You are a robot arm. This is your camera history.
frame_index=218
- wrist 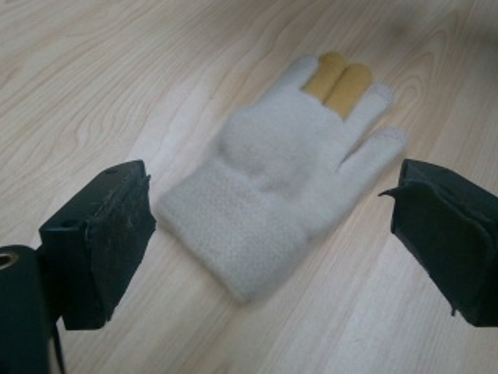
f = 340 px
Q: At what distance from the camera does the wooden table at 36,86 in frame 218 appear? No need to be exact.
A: roughly 232 millimeters
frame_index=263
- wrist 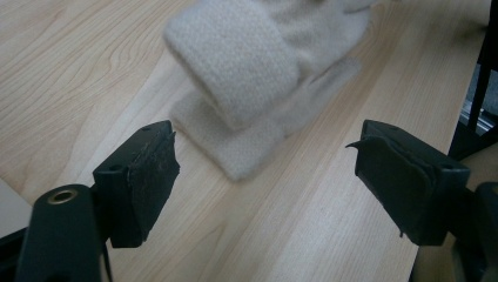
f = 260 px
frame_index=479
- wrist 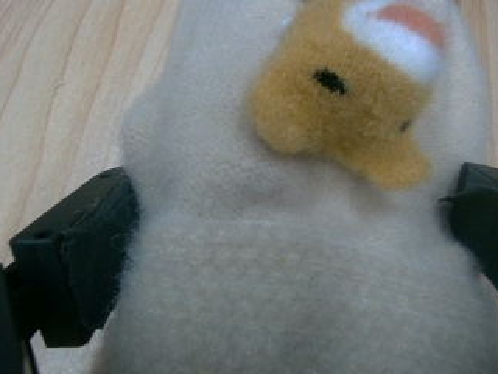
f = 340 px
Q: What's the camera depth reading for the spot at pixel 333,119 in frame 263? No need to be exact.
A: roughly 220 millimeters
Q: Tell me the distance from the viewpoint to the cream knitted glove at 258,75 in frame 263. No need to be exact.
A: roughly 143 millimeters
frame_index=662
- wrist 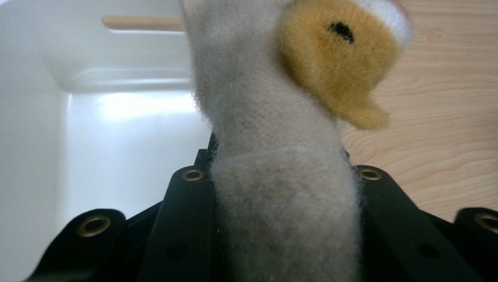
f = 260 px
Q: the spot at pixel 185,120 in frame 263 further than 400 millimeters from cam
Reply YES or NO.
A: NO
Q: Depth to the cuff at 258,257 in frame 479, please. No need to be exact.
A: roughly 72 millimeters
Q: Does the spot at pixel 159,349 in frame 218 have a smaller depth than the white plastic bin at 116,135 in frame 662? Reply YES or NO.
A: YES
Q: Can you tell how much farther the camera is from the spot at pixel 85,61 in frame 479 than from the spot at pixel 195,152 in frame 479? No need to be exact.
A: roughly 46 millimeters
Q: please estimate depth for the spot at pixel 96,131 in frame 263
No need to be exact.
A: roughly 188 millimeters
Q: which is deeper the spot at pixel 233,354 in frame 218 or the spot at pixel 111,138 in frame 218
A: the spot at pixel 111,138 in frame 218
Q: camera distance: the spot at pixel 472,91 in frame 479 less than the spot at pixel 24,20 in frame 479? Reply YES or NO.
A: YES
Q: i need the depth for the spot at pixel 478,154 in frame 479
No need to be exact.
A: roughly 92 millimeters
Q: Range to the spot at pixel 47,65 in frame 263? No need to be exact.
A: roughly 206 millimeters
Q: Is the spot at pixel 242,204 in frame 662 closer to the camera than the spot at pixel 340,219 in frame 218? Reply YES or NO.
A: YES
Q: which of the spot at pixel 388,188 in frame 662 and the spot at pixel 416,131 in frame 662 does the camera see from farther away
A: the spot at pixel 416,131 in frame 662
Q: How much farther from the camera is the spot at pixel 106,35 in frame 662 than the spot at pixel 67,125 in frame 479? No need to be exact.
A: 105 millimeters
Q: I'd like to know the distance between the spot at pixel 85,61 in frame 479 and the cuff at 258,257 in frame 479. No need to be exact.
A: roughly 104 millimeters
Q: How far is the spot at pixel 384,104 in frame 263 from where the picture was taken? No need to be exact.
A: roughly 234 millimeters
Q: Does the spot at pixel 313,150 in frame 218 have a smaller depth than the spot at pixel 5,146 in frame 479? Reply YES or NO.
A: NO
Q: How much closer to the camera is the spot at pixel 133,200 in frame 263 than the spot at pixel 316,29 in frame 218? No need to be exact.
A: 223 millimeters
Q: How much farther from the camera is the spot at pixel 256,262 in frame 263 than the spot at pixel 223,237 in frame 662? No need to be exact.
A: 97 millimeters
